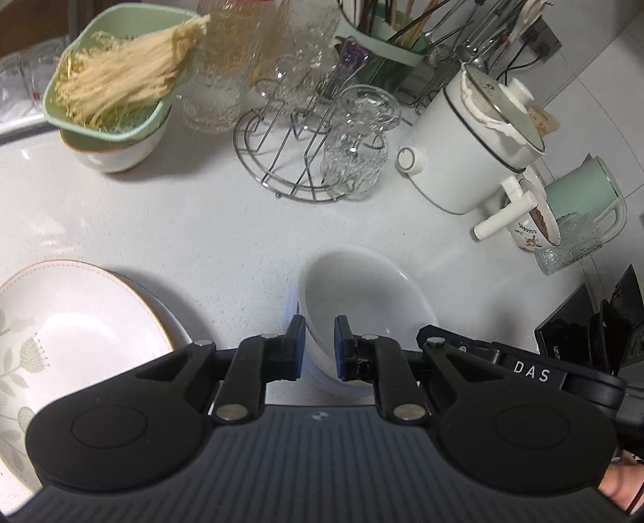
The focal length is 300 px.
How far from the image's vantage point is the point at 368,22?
315 mm

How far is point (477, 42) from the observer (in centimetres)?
36.9

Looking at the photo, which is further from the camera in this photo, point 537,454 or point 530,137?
point 530,137

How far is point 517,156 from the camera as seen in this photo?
0.310m

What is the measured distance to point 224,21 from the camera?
8.14 inches

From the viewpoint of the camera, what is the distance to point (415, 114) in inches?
21.37

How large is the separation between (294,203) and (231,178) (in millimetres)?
74

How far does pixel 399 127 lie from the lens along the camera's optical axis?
491mm

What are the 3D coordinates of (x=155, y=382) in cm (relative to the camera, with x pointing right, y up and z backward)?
(-4.3, -3.4, -6.5)

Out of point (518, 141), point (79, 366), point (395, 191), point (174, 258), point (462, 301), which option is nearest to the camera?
point (79, 366)

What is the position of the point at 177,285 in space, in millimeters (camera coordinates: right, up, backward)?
(-123, -28, -237)

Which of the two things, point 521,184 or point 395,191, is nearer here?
point 395,191

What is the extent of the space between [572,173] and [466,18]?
43.5 centimetres

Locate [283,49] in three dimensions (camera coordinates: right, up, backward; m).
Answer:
(-0.041, 0.220, -0.271)

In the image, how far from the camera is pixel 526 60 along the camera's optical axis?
0.506 m

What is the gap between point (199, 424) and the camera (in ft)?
0.173

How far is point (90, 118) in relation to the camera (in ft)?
0.586

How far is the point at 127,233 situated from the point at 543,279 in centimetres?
70.0

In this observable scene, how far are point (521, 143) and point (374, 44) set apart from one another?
0.766 feet

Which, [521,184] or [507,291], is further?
[521,184]

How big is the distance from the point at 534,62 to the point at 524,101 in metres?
0.446

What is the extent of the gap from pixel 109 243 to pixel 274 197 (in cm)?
17.7

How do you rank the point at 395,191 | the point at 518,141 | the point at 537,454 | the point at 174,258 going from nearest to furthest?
the point at 537,454 < the point at 174,258 < the point at 518,141 < the point at 395,191
